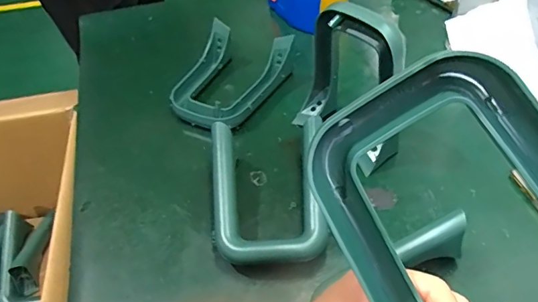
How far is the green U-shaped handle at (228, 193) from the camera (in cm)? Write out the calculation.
Opposite edges: (308, 118), (307, 261)
Real span ≈ 14.6 cm
Span in the image = sqrt((308 - 307)^2 + (261 - 118)^2) = 143 px
Focal length ≈ 440 px
Depth = focal length * real span / span in the image = 440 * 14.6 / 143 = 44.9 cm
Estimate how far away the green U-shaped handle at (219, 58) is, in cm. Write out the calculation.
Opposite edges: (173, 112), (293, 37)
Real span ≈ 19.3 cm
Span in the image = sqrt((293 - 173)^2 + (112 - 37)^2) = 142 px
Depth = focal length * real span / span in the image = 440 * 19.3 / 142 = 59.8 cm
